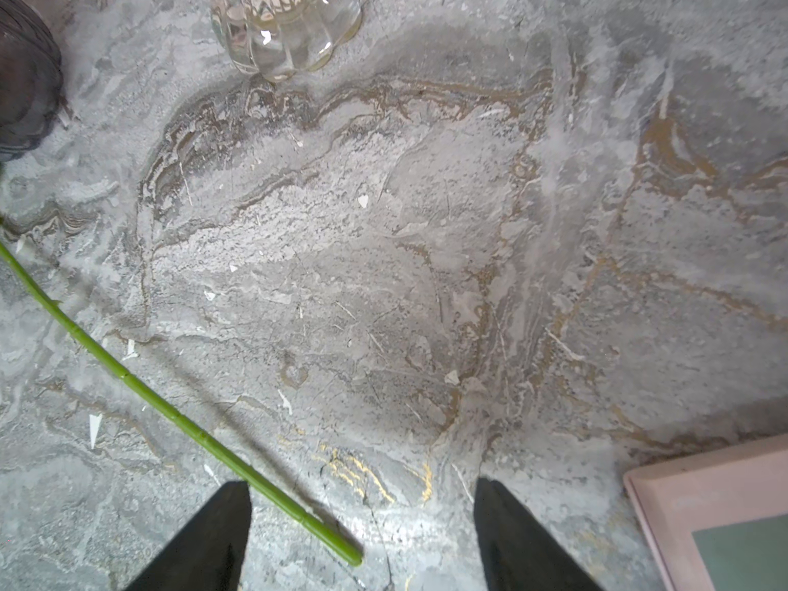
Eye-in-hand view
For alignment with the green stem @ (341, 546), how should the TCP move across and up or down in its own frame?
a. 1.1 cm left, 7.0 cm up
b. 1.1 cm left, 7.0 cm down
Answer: b
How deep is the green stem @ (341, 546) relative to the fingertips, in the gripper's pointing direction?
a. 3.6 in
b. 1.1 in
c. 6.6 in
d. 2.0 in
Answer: b
